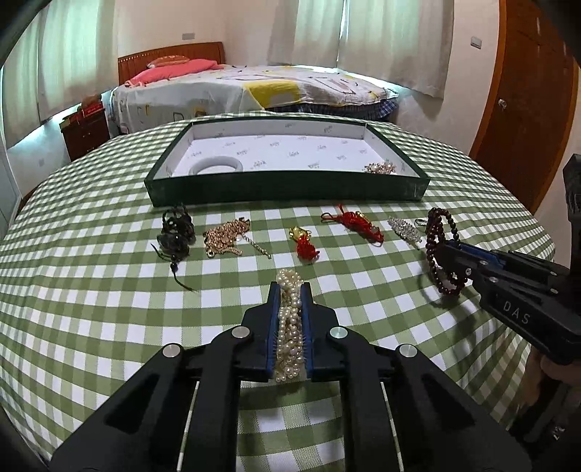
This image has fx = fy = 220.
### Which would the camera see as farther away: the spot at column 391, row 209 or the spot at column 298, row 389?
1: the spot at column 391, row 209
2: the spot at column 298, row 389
1

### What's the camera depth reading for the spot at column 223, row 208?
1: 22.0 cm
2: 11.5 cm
1

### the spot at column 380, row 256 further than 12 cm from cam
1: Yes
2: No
1

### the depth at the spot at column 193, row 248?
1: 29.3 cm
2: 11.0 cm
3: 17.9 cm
3

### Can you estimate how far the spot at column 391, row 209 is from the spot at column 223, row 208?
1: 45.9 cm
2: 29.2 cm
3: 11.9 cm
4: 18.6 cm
4

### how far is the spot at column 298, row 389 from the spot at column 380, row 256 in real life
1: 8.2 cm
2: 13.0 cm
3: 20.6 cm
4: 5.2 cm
2

